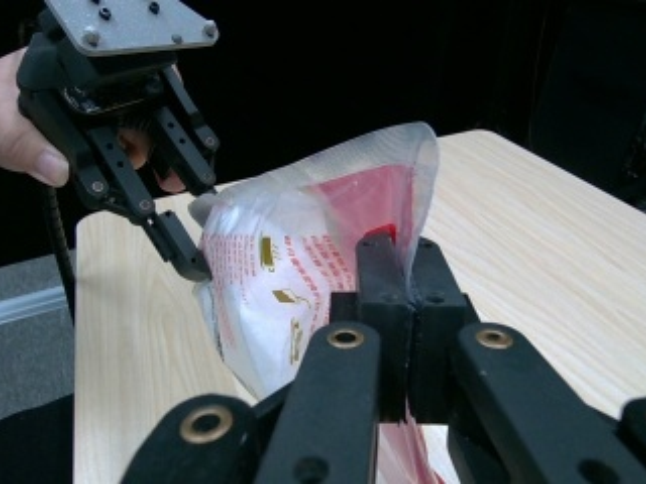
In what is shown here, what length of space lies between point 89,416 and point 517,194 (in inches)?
19.26

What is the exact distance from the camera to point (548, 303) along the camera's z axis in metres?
0.378

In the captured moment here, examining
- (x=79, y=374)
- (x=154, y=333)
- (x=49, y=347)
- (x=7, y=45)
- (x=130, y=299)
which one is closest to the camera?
(x=79, y=374)

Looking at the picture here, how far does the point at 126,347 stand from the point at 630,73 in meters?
1.484

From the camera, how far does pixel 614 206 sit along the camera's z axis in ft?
1.633

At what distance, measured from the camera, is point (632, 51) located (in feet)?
3.893

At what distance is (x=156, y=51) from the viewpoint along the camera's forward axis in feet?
0.697

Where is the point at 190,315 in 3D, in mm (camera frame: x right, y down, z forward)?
(-113, 64, 389)

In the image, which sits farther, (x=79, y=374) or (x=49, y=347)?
(x=49, y=347)

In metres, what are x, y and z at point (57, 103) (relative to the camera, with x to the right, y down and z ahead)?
(-0.125, -0.065, 0.216)

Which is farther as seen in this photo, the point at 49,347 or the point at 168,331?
the point at 49,347

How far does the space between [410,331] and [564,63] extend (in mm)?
1532

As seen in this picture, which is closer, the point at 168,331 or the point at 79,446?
the point at 79,446

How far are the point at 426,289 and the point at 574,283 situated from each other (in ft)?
1.255

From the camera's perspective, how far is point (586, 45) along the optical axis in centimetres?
124.0

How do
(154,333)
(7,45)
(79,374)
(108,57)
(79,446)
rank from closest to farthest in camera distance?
(108,57) < (79,446) < (79,374) < (154,333) < (7,45)

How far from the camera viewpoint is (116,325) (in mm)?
384

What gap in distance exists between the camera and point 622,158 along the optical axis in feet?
4.415

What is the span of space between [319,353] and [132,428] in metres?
0.295

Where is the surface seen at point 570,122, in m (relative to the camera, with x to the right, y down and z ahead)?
(0.811, -0.394, 1.376)

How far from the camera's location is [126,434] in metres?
0.304

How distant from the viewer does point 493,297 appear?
1.271 ft

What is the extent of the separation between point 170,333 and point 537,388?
35.7cm
